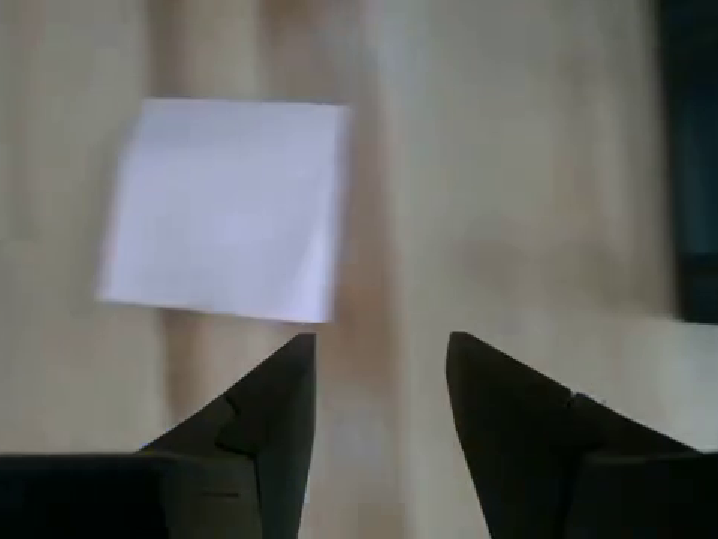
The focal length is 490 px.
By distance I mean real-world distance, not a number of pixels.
How far does the spot at (x=331, y=291) sit from the spot at (x=235, y=419)? Tell me briefly.
My estimate is 10.6 cm.
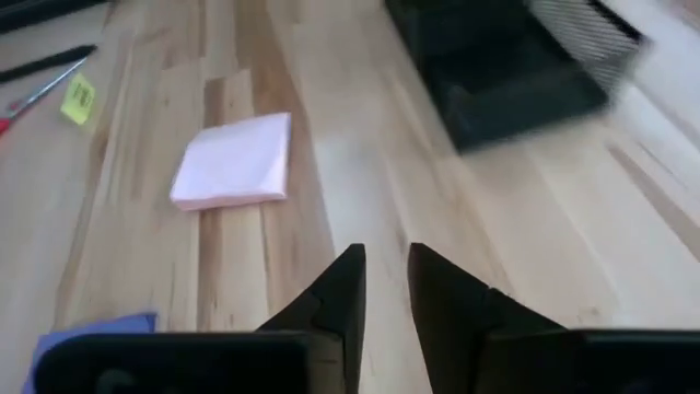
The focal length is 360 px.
How far does the spot at (x=185, y=53) sit from the spot at (x=81, y=33)? Tell me briefly.
My estimate is 16.8 cm.
